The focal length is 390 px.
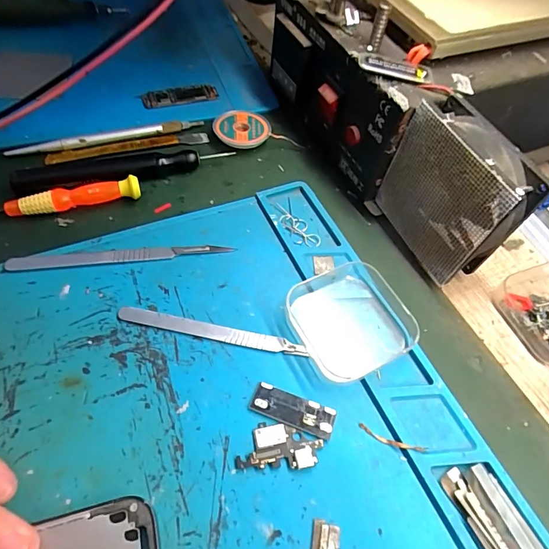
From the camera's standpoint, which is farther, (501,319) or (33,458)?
(501,319)

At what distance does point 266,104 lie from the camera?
1.144 feet

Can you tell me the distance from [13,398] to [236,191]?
187 mm

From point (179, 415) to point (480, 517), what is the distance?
15.1cm

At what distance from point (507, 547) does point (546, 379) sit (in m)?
0.101

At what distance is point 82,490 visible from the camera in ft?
0.586

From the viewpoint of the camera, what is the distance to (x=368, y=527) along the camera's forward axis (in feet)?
0.588

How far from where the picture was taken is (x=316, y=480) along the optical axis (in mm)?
189

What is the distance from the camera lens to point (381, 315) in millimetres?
236

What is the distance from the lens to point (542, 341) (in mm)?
236

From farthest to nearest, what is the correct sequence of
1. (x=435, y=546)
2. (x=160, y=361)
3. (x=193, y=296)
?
1. (x=193, y=296)
2. (x=160, y=361)
3. (x=435, y=546)

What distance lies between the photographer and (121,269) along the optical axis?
246 mm

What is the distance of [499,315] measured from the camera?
255mm

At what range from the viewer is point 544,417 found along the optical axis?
0.220m

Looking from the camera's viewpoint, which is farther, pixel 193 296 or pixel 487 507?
pixel 193 296

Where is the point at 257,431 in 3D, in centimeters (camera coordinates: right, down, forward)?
(-0.9, 7.9, 19.7)

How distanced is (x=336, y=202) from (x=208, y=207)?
0.315 ft

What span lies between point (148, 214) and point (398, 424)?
20.7 centimetres

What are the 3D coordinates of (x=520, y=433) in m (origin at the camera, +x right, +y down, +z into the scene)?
(0.133, 0.086, 0.211)

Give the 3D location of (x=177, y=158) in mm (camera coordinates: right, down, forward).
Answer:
(-72, -85, 291)

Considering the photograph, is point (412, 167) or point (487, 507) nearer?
point (487, 507)

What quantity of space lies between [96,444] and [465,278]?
24.2cm

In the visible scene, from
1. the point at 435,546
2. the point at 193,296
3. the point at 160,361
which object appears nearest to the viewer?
the point at 435,546
